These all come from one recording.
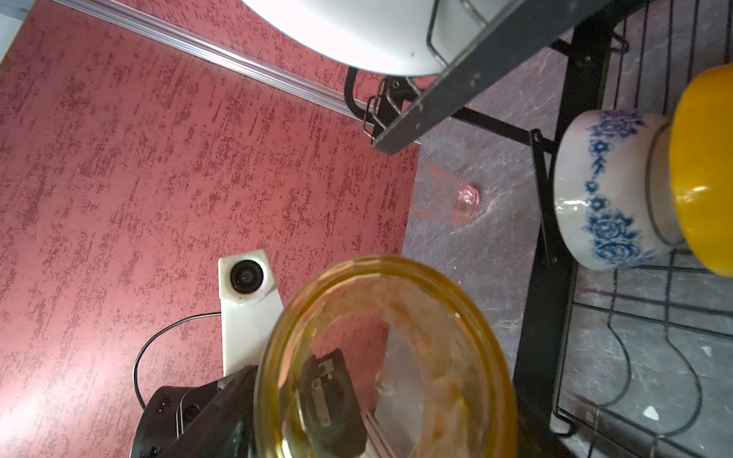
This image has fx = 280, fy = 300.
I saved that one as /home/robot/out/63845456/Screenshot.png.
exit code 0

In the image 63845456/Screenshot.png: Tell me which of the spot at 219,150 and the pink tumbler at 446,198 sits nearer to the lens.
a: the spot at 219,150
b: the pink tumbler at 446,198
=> b
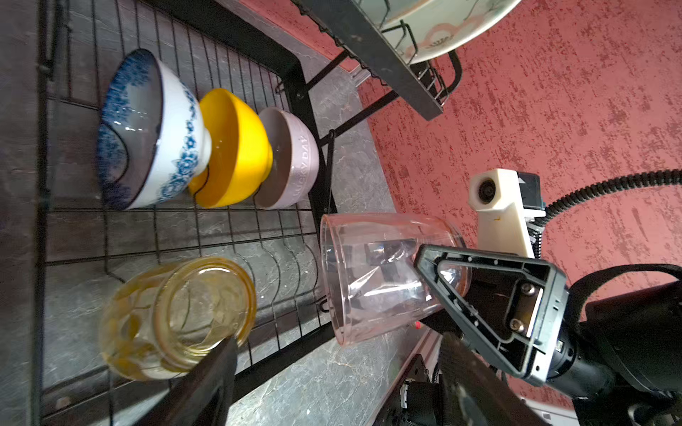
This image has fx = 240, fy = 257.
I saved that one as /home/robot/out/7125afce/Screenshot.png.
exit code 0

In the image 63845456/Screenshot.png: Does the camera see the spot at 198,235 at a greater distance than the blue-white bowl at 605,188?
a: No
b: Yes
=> b
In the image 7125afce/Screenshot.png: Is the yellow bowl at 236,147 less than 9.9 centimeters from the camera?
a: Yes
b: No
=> b
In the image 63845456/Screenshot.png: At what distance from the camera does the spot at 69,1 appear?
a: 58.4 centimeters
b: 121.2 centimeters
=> a
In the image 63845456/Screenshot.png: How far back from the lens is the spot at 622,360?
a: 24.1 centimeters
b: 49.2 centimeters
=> a
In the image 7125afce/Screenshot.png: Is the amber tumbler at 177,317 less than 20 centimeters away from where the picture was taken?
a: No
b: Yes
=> b
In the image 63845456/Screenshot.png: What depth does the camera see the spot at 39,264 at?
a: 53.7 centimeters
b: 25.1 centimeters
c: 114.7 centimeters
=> a
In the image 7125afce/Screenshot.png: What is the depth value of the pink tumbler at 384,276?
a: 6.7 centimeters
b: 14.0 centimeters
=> b
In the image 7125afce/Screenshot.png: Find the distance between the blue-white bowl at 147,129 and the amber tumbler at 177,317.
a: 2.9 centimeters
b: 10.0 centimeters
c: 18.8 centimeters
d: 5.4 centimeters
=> c
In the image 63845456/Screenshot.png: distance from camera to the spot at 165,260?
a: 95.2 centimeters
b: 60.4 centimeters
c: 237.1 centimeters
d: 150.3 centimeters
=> b
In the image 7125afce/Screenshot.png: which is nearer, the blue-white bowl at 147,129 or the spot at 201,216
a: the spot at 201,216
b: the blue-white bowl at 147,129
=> b
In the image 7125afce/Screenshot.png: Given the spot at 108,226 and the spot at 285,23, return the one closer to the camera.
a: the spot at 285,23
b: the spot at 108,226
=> b
